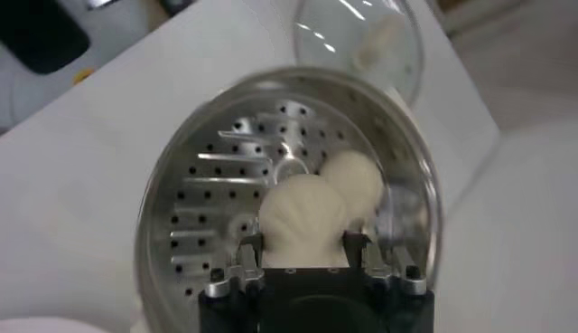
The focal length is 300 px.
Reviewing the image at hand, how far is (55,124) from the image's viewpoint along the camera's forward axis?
0.364 metres

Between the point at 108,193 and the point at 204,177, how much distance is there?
181 millimetres

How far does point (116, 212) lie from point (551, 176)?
0.734 meters

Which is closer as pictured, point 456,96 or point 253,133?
point 253,133

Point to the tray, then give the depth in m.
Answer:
(212, 182), 0.293 m

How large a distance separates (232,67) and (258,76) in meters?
0.244

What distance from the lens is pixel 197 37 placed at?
0.435 meters

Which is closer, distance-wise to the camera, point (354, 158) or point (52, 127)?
point (354, 158)

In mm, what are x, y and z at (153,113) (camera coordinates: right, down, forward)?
(-189, -80, 409)

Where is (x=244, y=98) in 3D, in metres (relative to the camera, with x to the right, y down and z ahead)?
(-0.047, -0.074, 0.300)

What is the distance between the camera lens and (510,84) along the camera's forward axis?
0.823 metres

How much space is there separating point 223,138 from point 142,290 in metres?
0.149

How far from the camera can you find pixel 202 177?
28.8 centimetres

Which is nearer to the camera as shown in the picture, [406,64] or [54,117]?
[54,117]

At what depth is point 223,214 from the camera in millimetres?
297

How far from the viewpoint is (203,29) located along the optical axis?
1.441 ft

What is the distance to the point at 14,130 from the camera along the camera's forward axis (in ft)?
1.143

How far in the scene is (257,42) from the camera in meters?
0.473
